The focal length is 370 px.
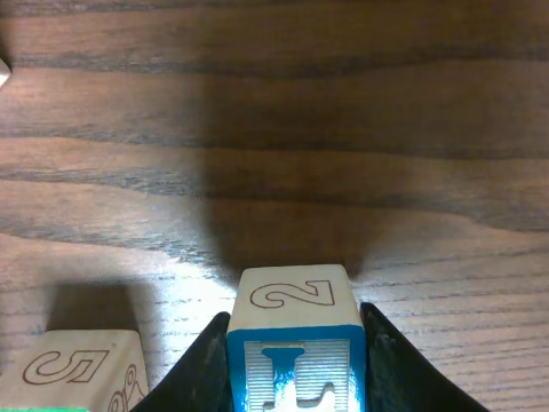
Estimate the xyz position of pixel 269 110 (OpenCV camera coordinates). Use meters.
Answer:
(-0.001, -0.025, 0.096)

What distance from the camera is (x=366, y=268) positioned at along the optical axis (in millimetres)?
107

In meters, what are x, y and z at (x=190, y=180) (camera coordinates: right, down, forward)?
(-0.023, -0.007, 0.101)

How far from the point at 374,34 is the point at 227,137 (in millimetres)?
45

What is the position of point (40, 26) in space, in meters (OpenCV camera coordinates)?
(-0.058, -0.044, 0.092)

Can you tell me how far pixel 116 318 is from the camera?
0.11m

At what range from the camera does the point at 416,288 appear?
4.25 inches

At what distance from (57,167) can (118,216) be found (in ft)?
0.07

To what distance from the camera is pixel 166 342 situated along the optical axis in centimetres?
11.6

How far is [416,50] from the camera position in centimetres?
9.1

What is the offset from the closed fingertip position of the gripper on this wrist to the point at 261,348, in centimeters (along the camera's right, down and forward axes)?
(-0.5, -0.4, -1.6)

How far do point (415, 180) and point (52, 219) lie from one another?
10.2 cm

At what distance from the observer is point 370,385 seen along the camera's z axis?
0.269 feet

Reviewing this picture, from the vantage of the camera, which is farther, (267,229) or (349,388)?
(267,229)

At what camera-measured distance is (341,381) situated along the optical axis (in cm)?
8.0

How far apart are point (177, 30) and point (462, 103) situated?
74mm

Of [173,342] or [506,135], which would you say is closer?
[506,135]

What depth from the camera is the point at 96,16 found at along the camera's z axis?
0.09 meters

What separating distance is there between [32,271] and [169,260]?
0.136ft

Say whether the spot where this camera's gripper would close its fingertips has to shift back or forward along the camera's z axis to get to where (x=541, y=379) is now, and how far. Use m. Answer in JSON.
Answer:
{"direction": "forward", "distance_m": 0.020}

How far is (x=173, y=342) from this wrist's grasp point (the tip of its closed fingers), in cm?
4.1

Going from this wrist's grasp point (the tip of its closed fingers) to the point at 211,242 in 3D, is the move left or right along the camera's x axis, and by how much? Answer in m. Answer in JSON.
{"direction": "left", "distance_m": 0.021}

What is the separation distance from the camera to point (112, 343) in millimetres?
109

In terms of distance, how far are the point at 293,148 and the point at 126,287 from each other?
0.06 m
